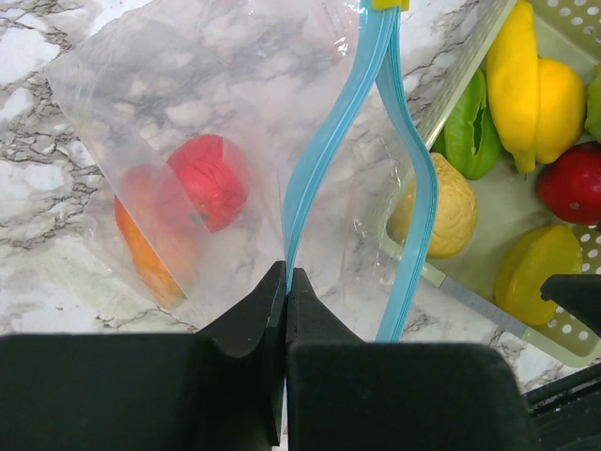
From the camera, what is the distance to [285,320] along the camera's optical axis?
0.095m

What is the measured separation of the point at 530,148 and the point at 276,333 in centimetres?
29.5

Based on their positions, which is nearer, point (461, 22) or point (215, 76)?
point (215, 76)

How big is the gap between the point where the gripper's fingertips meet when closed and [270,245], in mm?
191

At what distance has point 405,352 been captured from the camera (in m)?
0.032

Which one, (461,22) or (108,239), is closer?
(108,239)

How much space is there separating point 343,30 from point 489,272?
27.0cm

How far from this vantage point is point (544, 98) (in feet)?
0.973

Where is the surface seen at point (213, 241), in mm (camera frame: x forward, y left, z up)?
(321, 78, -10)

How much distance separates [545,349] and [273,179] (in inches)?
10.27

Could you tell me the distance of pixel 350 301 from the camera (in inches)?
13.79

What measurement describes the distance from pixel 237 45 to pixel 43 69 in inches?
6.51

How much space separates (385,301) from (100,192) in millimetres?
279

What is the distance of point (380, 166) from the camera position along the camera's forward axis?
0.347 meters

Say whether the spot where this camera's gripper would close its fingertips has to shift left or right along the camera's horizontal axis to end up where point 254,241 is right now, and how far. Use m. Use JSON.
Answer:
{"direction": "left", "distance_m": 0.038}

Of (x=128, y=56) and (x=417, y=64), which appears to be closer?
(x=128, y=56)

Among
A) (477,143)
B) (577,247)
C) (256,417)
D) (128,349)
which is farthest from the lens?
(577,247)

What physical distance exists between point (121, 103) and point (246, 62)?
0.115 m

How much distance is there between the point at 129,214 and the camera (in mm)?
269

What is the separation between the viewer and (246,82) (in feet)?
1.080

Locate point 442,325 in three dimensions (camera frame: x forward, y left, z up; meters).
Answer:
(0.362, -0.138, -0.094)

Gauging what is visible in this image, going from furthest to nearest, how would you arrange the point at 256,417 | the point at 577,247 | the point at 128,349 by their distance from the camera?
1. the point at 577,247
2. the point at 256,417
3. the point at 128,349

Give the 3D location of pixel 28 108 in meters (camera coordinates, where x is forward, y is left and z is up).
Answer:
(0.310, 0.234, 0.104)

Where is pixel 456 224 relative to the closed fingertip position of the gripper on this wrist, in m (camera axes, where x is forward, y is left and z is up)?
(0.130, -0.123, 0.023)

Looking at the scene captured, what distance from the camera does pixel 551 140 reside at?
12.06 inches

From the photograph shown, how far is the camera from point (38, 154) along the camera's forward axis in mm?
313

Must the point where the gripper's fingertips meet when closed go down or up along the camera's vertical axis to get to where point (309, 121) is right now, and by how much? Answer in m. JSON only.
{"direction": "up", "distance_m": 0.118}
